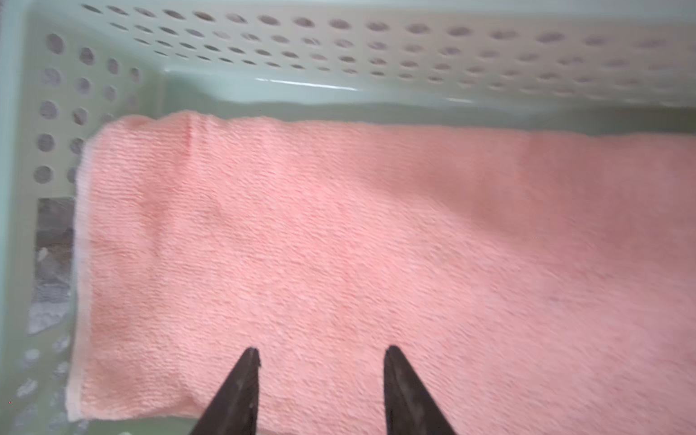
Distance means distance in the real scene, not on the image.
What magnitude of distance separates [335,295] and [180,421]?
13.6cm

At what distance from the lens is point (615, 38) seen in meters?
0.110

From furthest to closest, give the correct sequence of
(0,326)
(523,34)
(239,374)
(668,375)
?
(668,375), (0,326), (523,34), (239,374)

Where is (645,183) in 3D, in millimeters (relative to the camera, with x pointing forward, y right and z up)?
(150, 135, 15)

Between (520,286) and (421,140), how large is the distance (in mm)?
81

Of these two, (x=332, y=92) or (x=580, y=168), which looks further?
(x=332, y=92)

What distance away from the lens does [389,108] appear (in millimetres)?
176

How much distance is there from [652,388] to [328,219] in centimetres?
16.4

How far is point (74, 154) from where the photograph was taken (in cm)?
15.0

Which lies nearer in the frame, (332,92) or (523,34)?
(523,34)

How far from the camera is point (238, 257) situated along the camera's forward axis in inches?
6.84

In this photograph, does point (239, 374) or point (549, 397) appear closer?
point (239, 374)

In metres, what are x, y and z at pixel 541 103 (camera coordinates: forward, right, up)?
(0.167, 0.102, 0.057)

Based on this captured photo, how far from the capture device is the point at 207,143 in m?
0.166

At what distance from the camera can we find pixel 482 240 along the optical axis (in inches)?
6.13

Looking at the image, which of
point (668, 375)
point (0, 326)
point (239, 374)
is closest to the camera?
point (239, 374)

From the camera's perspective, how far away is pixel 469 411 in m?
0.168

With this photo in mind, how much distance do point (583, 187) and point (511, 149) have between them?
36 millimetres

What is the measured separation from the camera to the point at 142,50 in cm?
16.3

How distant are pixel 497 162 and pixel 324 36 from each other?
10.2 centimetres

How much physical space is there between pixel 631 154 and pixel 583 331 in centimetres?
8.0

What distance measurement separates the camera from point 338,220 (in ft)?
0.537

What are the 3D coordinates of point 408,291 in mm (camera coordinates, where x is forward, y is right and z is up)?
(164, 30, -35)
